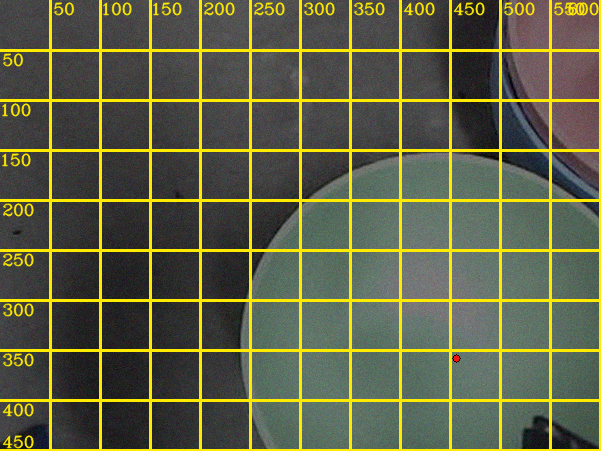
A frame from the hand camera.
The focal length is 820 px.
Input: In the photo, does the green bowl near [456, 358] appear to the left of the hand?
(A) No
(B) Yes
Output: (A) No
